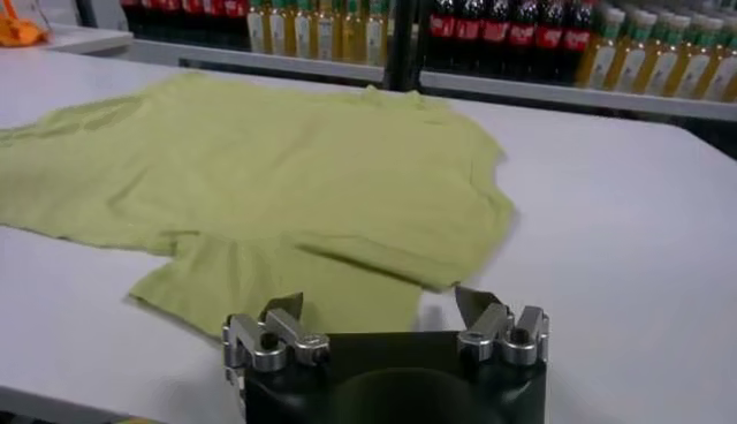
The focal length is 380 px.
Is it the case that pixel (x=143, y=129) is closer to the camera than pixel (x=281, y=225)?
No

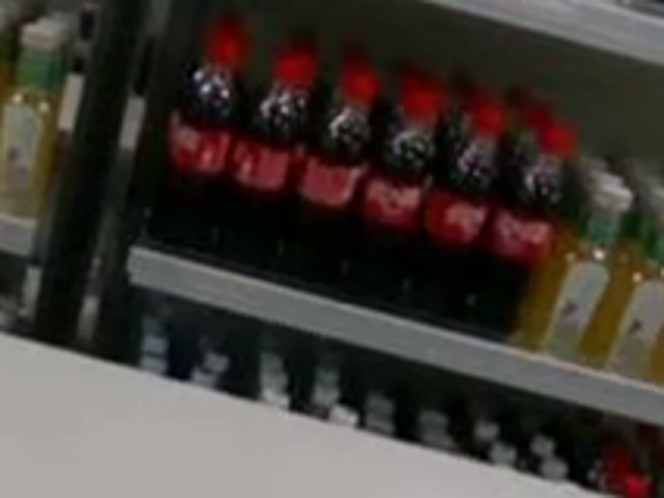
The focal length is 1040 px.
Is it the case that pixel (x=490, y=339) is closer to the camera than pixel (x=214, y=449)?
No

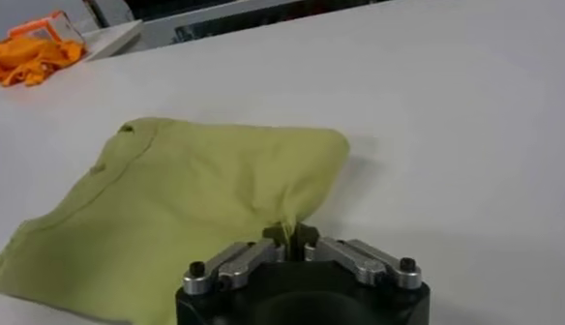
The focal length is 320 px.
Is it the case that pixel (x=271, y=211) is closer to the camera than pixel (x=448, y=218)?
No

